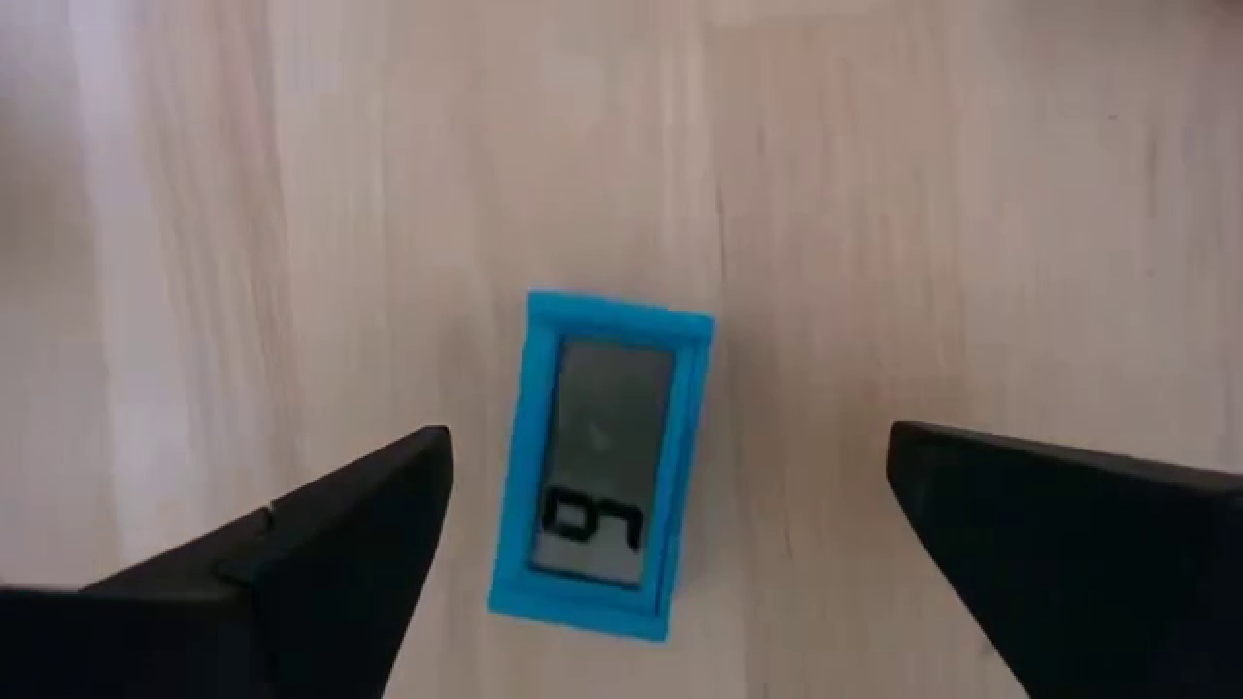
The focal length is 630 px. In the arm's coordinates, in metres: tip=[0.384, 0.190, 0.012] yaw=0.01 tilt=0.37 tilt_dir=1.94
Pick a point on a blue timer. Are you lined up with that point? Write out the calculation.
Blue timer: at (614, 356)
Going straight down, the gripper lands at: (682, 442)
Error right in the image ≈ -0.014 m
Error up in the image ≈ 0.017 m
Image right, in the arm's axes = (cos(yaw), sin(yaw)) = (cos(0.01), sin(0.01)) = (1.000, 0.010)
Image up, in the arm's axes = (-sin(yaw), cos(yaw)) = (-0.010, 1.000)
Move = error right × image right + error up × image up = -0.014 × (1.000, 0.010) + 0.017 × (-0.010, 1.000) = (-0.014, 0.017) m
New position = tip + move = (0.384, 0.190) + (-0.014, 0.017) = (0.370, 0.207) m
Length of the move = √((-0.014)² + 0.017²) = 0.022 m
Lined up (within 0.02 m)? 0.022 ≥ 0.02, so no
